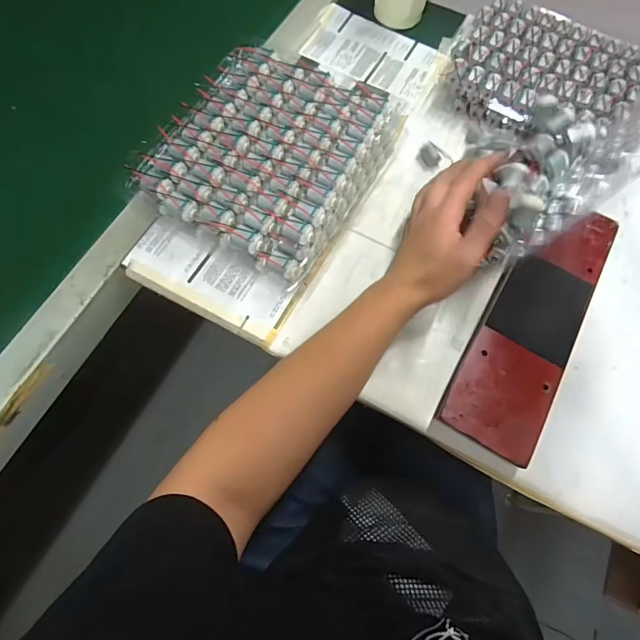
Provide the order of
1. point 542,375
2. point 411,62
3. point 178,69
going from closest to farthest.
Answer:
point 542,375
point 411,62
point 178,69

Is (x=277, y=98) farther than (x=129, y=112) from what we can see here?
No

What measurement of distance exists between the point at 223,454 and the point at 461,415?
8.01 inches

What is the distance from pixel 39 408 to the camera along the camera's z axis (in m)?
0.429

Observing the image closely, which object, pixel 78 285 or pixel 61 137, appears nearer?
pixel 78 285

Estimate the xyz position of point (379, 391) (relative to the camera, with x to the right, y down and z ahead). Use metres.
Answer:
(0.058, 0.069, 0.396)

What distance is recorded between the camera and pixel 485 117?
49.9 cm

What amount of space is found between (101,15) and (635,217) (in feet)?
3.927

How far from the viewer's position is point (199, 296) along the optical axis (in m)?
0.426

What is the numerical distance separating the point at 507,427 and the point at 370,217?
0.258 metres

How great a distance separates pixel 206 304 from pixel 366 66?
0.397 meters

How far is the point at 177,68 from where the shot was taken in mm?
1155

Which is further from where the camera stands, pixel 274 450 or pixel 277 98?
pixel 277 98

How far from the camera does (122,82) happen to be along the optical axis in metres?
1.068

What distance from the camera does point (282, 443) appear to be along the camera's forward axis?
33.0 centimetres

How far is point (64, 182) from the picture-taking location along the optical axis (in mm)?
910

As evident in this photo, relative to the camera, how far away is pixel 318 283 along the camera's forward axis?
1.403ft

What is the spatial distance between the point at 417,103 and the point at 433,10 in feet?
0.623

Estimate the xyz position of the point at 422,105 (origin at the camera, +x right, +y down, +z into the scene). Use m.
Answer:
(0.134, -0.280, 0.516)

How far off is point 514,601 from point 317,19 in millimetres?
721

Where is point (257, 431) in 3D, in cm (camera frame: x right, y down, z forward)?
(-4.8, 8.6, 32.0)

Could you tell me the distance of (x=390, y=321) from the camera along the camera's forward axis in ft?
1.174

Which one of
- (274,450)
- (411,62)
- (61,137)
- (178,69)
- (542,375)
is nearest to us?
(274,450)
